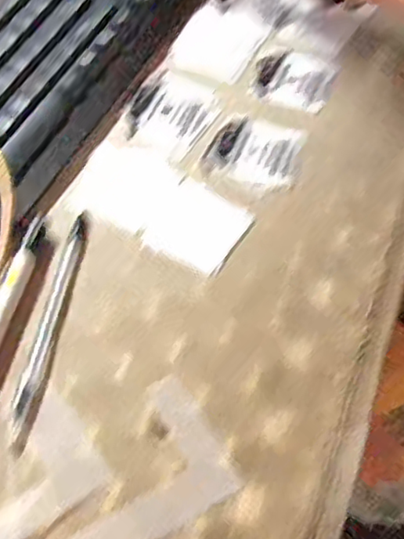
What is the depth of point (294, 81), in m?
0.43
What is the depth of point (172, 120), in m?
0.42
